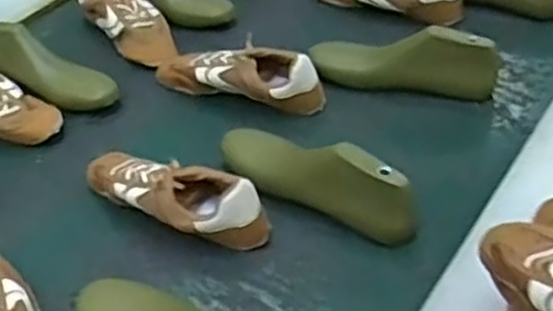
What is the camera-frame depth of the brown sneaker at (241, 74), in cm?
105.3
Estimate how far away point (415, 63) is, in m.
0.984
